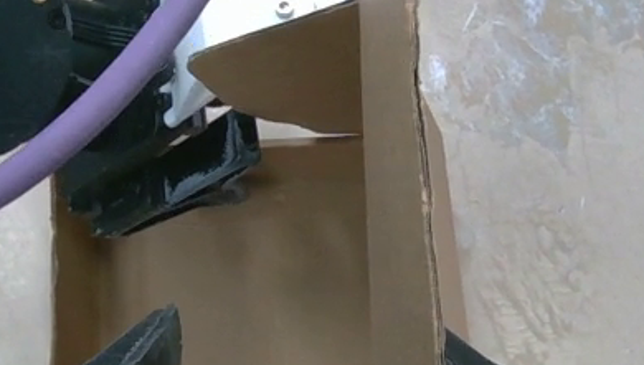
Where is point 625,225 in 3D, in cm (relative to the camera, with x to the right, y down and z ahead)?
(16.7, 2.4, 40.0)

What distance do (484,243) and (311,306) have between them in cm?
10.1

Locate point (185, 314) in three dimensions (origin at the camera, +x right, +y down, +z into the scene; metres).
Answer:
(-0.074, 0.072, 0.388)

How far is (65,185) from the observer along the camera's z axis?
288mm

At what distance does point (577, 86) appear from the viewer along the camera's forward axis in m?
0.415

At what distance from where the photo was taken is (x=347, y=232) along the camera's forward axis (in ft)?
1.296

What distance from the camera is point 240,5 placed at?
20.7 cm

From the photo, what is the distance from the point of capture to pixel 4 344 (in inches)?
15.30

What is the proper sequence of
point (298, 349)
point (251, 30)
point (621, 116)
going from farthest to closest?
point (621, 116) > point (298, 349) > point (251, 30)

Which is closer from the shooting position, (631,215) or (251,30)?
(251,30)

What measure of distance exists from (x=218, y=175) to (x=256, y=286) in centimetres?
14.5

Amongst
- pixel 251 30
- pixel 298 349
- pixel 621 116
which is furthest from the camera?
pixel 621 116

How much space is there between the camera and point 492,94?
41.4cm

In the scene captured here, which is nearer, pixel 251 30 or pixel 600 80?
pixel 251 30

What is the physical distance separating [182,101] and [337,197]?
17.7 centimetres

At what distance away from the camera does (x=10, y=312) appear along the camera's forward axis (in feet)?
1.285

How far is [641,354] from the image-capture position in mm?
388

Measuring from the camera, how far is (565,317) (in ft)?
1.283

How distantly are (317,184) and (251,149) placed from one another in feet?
0.489

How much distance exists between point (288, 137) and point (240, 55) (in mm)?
207

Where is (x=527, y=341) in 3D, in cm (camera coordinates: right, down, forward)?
(11.0, 8.5, 38.9)
